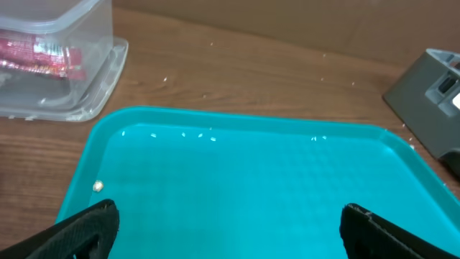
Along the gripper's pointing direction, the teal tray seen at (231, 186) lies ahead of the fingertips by 12 centimeters.
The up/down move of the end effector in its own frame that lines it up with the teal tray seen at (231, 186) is 8 centimeters down.
